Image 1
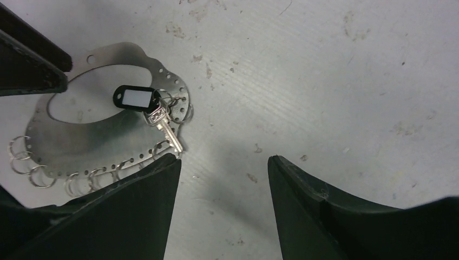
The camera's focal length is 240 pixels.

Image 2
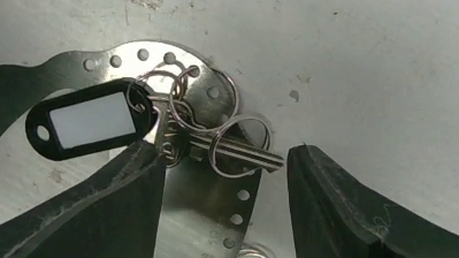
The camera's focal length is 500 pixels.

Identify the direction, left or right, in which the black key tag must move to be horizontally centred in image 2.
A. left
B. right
B.

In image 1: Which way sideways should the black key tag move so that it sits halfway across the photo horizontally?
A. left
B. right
B.

